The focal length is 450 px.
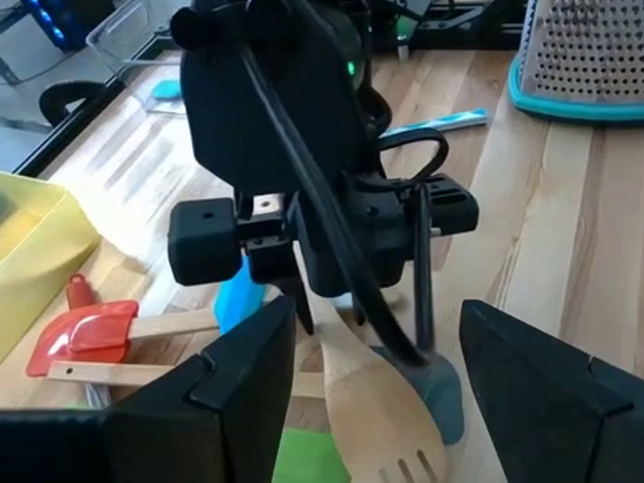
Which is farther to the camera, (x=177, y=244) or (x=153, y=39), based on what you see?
(x=153, y=39)

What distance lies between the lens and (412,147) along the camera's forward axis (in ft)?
1.453

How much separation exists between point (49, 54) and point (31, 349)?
355.1 cm

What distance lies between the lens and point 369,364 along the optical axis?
0.295m

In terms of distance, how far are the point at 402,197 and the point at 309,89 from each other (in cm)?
9.0

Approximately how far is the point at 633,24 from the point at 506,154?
0.134 m

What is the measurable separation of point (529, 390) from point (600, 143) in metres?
0.394

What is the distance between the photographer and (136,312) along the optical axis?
380 mm

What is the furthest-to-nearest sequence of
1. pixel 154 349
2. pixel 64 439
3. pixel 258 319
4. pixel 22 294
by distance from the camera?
pixel 22 294 > pixel 154 349 > pixel 258 319 > pixel 64 439

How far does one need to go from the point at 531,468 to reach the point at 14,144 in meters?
3.045

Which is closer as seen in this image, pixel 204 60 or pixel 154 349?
pixel 204 60

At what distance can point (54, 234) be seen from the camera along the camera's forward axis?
424 millimetres

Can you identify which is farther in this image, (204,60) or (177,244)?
(177,244)

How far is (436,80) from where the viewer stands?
0.498 m

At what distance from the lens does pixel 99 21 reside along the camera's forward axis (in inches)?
126.92

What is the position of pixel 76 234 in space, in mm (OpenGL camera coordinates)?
(-241, 7, -445)

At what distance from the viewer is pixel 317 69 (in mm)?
143

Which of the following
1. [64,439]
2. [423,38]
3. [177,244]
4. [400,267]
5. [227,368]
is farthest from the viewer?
[423,38]

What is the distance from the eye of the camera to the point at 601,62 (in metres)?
0.367

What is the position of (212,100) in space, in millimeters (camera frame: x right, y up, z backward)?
(-37, 48, -152)

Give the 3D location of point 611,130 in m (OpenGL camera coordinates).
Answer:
(0.257, 0.098, -0.389)

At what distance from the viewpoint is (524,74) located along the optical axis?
0.408 metres

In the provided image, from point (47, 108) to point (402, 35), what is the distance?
51.4cm
